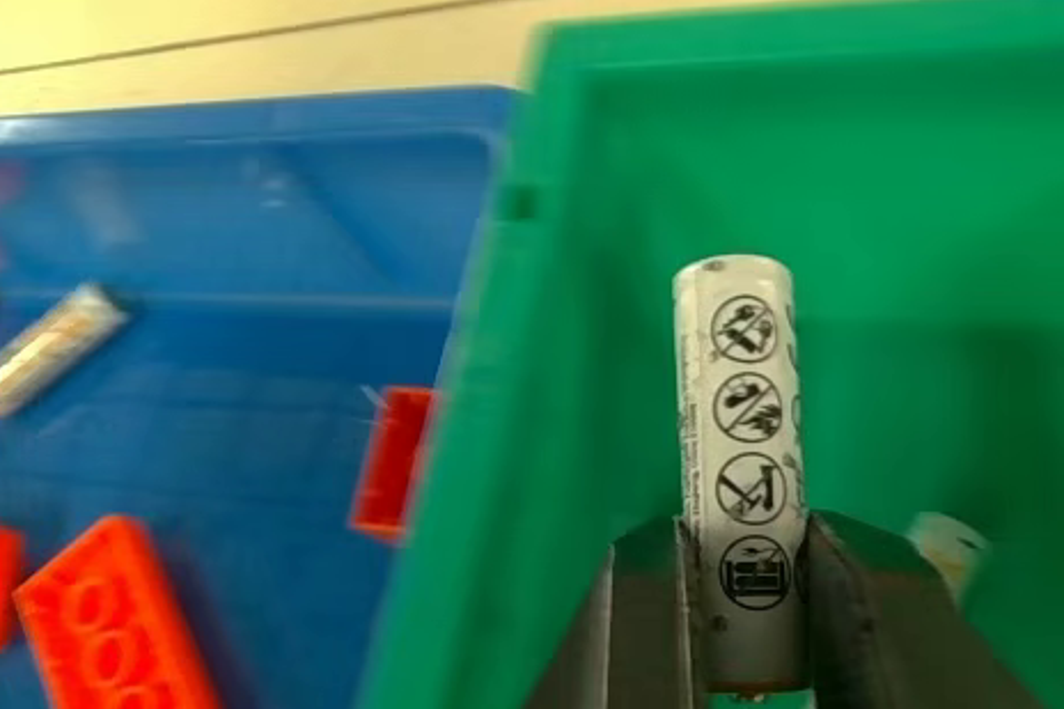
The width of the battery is 1.2 centimetres.
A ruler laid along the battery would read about 4.7 centimetres.
